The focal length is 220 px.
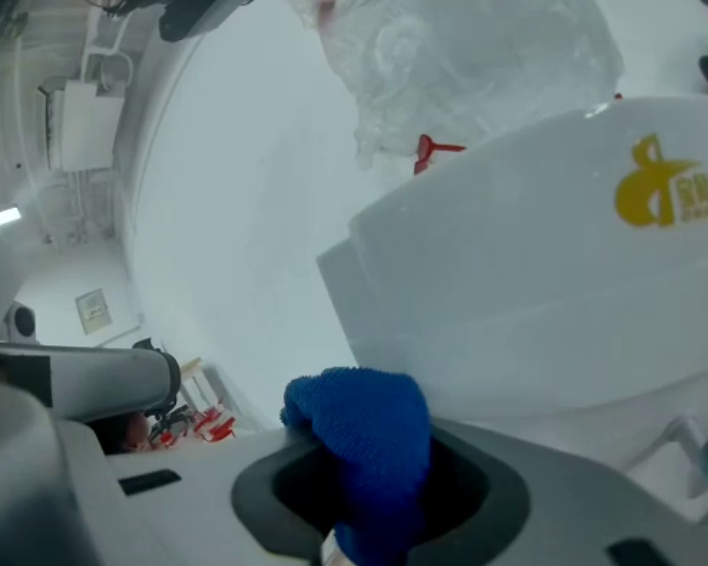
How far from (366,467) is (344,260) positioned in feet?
0.260

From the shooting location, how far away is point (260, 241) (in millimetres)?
560

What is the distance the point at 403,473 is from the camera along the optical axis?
56mm

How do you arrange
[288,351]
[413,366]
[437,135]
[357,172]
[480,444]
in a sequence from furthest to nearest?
1. [288,351]
2. [357,172]
3. [437,135]
4. [413,366]
5. [480,444]

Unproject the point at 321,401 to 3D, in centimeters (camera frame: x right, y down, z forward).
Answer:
(-1.3, 4.3, 7.2)

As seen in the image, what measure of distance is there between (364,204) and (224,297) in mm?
658

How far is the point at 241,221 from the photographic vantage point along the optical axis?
587 mm

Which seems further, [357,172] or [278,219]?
[278,219]

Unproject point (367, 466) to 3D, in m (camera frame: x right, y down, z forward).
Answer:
(0.003, 0.061, 0.057)

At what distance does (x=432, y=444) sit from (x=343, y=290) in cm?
7.5

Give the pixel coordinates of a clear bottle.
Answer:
[453, 35]

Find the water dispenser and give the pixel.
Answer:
(596, 293)

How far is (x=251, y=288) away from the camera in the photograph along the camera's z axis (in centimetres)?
63.5

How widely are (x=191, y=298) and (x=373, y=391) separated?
4.129ft

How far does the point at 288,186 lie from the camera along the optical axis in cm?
46.2

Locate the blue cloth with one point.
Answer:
(367, 442)

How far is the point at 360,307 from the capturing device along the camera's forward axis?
0.093 metres

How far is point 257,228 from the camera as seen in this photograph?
55.3cm

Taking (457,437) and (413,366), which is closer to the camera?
(457,437)

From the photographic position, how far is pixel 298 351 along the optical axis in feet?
1.917
